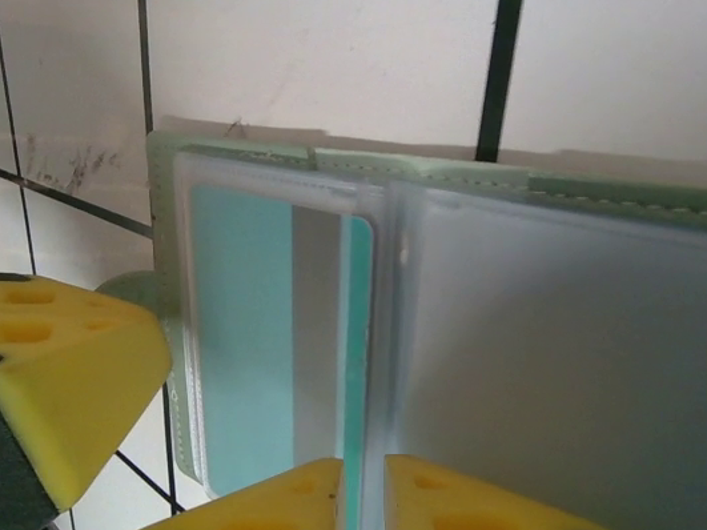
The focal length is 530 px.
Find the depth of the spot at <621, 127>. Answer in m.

Around 0.071 meters.

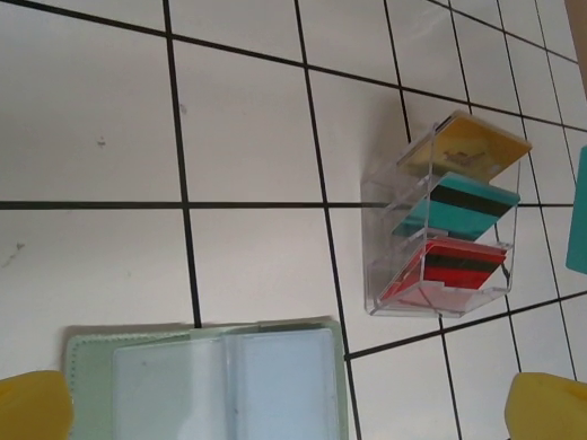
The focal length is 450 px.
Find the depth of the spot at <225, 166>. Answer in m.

Around 0.260 meters.

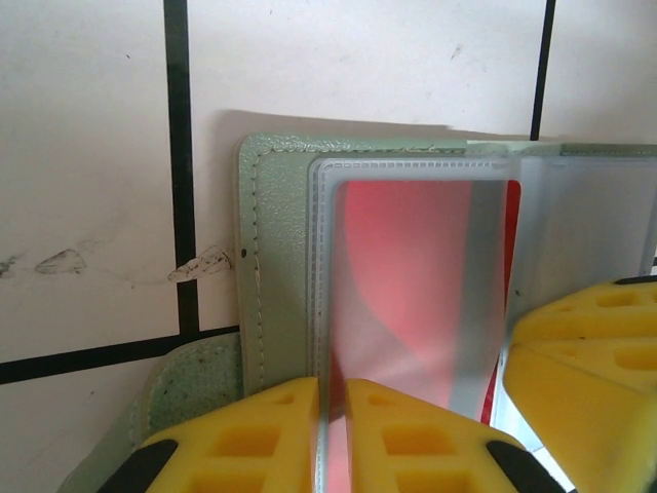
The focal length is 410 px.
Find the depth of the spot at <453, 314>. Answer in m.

Around 0.109 meters.

